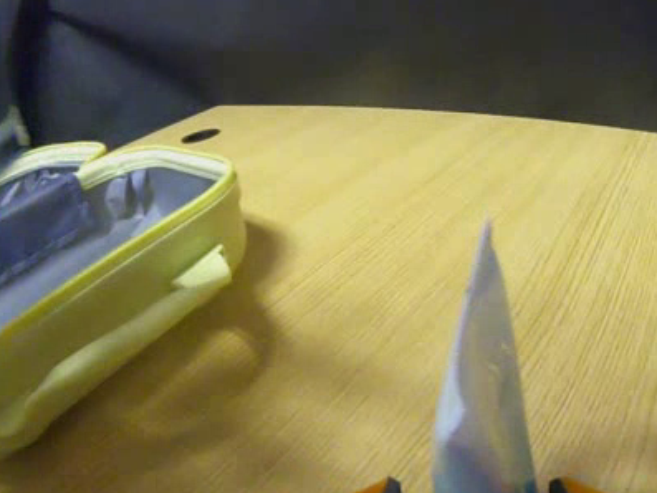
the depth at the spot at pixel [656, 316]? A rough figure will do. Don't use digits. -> two hundred thirty-three millimetres
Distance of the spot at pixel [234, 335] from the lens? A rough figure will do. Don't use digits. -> three hundred millimetres
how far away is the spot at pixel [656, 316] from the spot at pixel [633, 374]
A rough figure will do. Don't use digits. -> forty-eight millimetres
